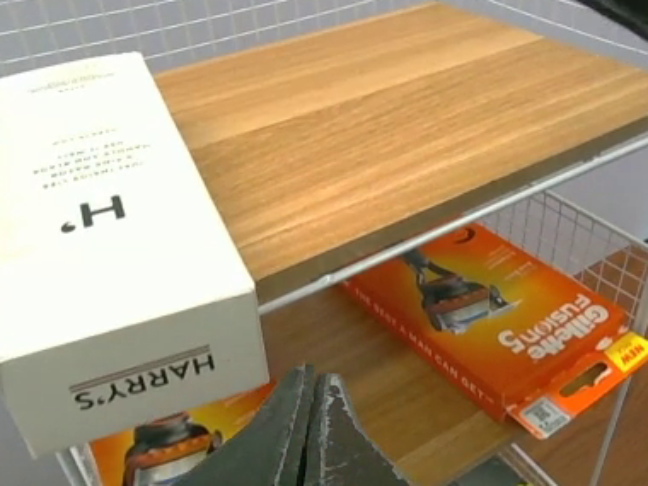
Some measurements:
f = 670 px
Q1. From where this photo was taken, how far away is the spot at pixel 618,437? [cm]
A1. 62.5 centimetres

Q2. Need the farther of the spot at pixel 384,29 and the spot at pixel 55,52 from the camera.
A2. the spot at pixel 384,29

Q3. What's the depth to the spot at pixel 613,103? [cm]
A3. 28.6 centimetres

